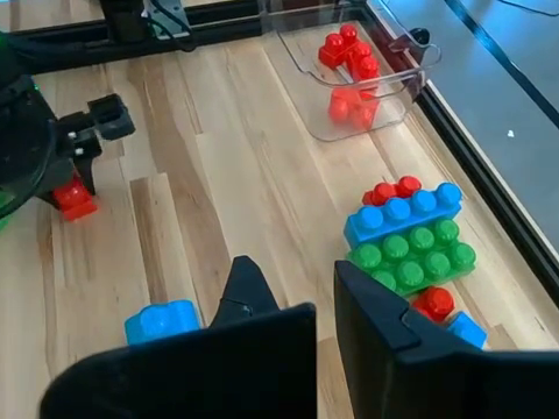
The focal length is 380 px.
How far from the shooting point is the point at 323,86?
1.345 ft

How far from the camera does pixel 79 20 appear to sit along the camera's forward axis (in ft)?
2.02

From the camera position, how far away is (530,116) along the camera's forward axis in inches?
67.59

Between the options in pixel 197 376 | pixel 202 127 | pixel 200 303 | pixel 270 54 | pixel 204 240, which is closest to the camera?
pixel 197 376

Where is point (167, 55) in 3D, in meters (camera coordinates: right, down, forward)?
(-0.170, -0.234, 0.583)

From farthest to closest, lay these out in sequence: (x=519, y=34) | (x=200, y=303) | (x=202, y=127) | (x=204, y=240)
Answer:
1. (x=519, y=34)
2. (x=202, y=127)
3. (x=204, y=240)
4. (x=200, y=303)

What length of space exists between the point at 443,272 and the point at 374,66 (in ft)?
1.03

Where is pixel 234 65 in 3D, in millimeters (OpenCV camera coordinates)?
(-67, -217, 575)

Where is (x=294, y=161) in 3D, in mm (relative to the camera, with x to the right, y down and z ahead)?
(20, -62, 485)

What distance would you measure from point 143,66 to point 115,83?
0.159 feet

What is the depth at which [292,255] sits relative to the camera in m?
0.42

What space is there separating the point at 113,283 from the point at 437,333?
393 millimetres

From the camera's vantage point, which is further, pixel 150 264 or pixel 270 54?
pixel 270 54

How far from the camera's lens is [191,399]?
0.05 meters

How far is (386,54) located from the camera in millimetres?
577

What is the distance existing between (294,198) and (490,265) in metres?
0.24

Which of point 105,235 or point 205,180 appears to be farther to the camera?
point 205,180

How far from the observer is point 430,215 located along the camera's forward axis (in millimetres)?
398

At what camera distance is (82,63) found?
562 millimetres

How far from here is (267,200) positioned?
1.491 ft

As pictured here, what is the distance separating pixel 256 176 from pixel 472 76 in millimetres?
1822

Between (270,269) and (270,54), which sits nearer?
(270,269)

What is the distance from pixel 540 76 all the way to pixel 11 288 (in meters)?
2.33
